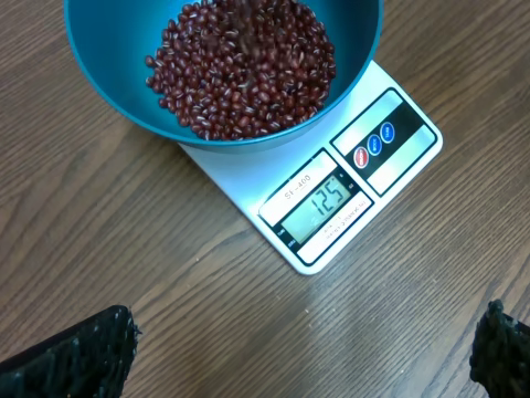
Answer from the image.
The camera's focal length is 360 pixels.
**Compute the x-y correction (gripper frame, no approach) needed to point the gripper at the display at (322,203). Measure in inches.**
0.4 in right, 1.7 in down

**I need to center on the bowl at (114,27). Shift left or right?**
left

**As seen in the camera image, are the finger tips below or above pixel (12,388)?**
above

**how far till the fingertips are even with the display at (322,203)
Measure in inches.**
6.3 in

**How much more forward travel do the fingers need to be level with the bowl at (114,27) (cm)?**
16.7 cm

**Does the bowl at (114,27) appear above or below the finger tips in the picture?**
above

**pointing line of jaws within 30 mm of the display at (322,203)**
nope

